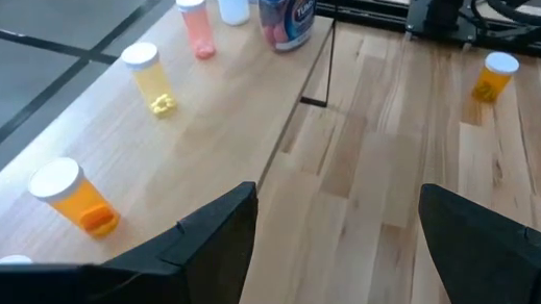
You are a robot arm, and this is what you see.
> How far the fingers are from the yellowish bottle located at x=140, y=56 in cm?
22.9 centimeters from the fingertips.
> To aim straight at the pink bottle located at x=191, y=1, how far up or down in the gripper's own frame should the gripper travel in cm?
About 7.1 centimeters up.
> How far should you strafe to line up with the pink bottle located at x=191, y=1 in cm?
Maybe 12.7 centimeters to the left.
> In this wrist-cam shot, is the white cap located at x=56, y=179 on the left or the right side of the fingers?
The answer is left.
> What's the remaining forward stroke to the pink bottle located at x=191, y=1 in cm?
The pink bottle located at x=191, y=1: 24.4 centimeters.
> What advance is still needed to bring the fingertips level with the white cap located at x=56, y=179 in cm?
Close to 7.6 centimeters.
